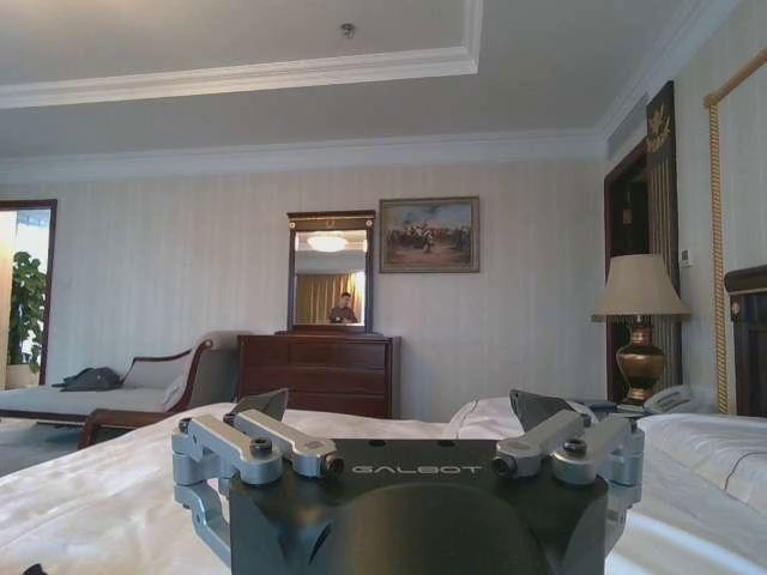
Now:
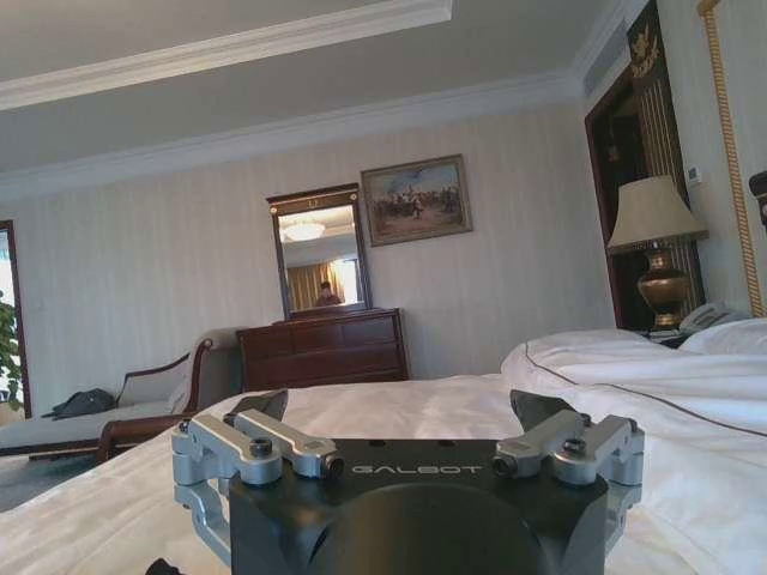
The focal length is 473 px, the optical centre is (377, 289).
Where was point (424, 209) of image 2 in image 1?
[435, 244]
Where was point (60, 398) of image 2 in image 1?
[72, 370]
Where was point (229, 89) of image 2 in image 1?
[264, 109]
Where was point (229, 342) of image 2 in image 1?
[229, 345]
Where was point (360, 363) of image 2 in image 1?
[347, 384]
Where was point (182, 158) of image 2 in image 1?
[216, 164]
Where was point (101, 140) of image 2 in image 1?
[144, 139]
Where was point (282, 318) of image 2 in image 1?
[284, 328]
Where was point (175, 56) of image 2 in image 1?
[217, 76]
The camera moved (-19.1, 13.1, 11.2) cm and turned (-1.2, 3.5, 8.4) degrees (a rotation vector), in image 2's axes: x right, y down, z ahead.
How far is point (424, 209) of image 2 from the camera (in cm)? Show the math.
In image 1: (435, 244)
Lens distortion: small
Without the rotation = (435, 244) rotated by (1.2, -3.5, -8.4) degrees = (398, 228)
Shift in x = 398 − 424 = -26 px
Pixels from centre = 398 − 377 = 21 px
Depth = (focal length × move right − pixels from centre × move ahead) / shift = (473 × (-19.1) − 21 × 11.2) / (-26) = (-9034.3 − 235.2) / (-26) = -9269.5 / (-26) = 356.5 cm
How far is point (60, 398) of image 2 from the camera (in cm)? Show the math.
In image 1: (72, 370)
Lens distortion: small
Without the rotation = (72, 370) rotated by (1.2, -3.5, -8.4) degrees = (46, 410)
Shift in x = 46 − 60 = -14 px
Pixels from centre = 46 − 377 = -331 px
Depth = (focal length × move right − pixels from centre × move ahead) / shift = (473 × (-19.1) − (-331) × 11.2) / (-14) = (-9034.3 − (-3707.2)) / (-14) = -5327.1 / (-14) = 380.5 cm
